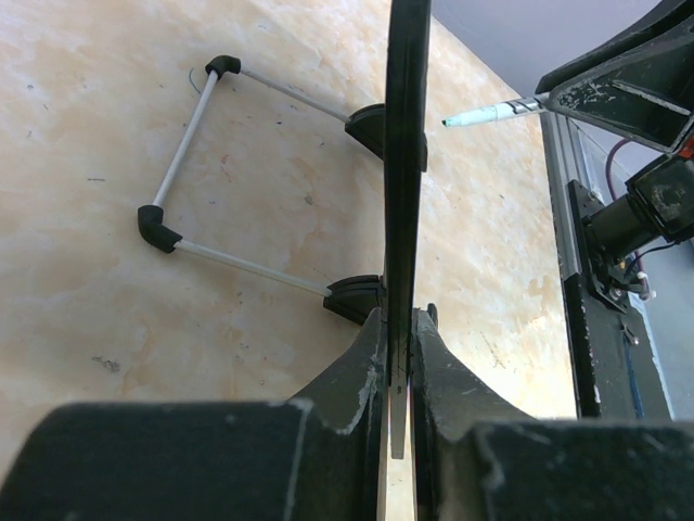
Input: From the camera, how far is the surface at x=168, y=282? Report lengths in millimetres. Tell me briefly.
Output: I'd estimate 228 mm.
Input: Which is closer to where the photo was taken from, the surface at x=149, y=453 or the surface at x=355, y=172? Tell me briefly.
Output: That would be the surface at x=149, y=453.
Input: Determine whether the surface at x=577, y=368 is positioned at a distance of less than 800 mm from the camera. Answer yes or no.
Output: Yes
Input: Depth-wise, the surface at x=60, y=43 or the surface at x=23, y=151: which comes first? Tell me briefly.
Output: The closer one is the surface at x=23, y=151.
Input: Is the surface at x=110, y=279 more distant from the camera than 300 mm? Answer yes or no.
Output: No
